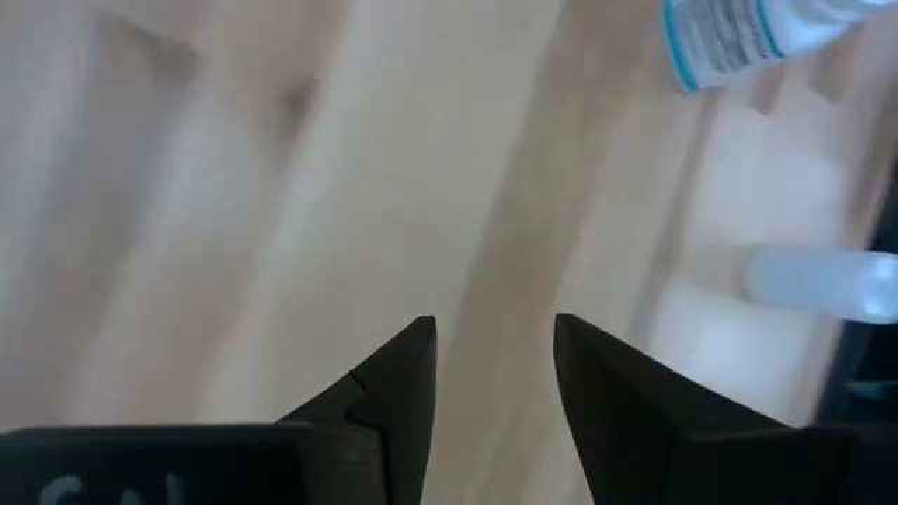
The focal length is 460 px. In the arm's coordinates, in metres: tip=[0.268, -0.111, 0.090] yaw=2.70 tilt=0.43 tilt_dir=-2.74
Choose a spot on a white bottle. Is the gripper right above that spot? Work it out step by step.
White bottle: pixel (831, 282)
Where the gripper would land: (412, 293)
Offset right in the image ≈ 0.183 m
Offset up in the image ≈ 0.004 m
Image right, in the arm's axes = (cos(yaw), sin(yaw)) = (cos(2.70), sin(2.70)) = (-0.904, 0.427)
Image up, in the arm's axes = (-sin(yaw), cos(yaw)) = (-0.427, -0.904)
Move = offset right × image right + offset up × image up = 0.183 × (-0.904, 0.427) + 0.004 × (-0.427, -0.904) = (-0.167, 0.075) m
New position = tip + move = (0.268, -0.111) + (-0.167, 0.075) = (0.101, -0.036) m
Distance to move = √((-0.167)² + 0.075²) = 0.183 m
Lined up (within 0.02 m)? 0.183 ≥ 0.02, so no
